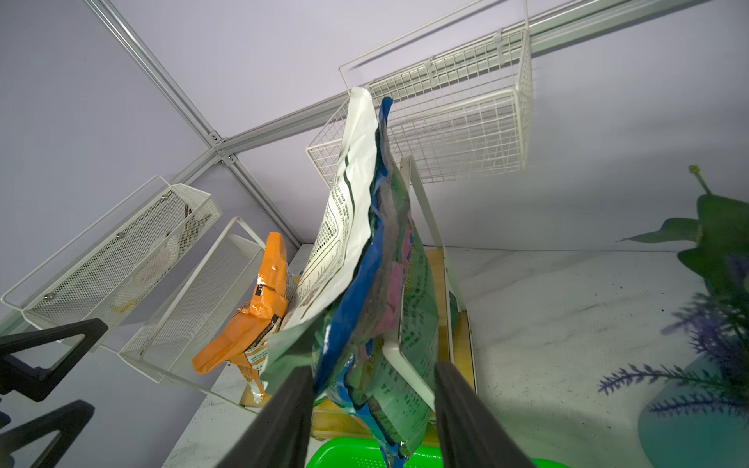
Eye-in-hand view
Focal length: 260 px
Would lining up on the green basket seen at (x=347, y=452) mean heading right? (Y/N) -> N
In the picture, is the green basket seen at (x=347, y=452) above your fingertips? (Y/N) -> N
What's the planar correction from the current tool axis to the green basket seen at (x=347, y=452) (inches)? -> 1.3 inches left, 13.4 inches down
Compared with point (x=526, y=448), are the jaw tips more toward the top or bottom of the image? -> top
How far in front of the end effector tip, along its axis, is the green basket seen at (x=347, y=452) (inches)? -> 5.4 inches
